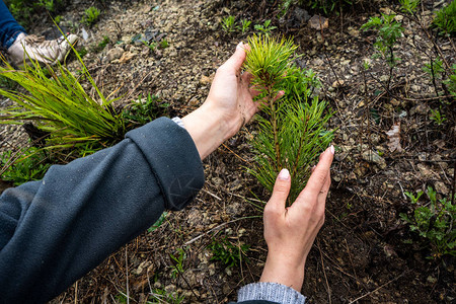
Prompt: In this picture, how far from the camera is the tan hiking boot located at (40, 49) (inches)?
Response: About 30.8 inches

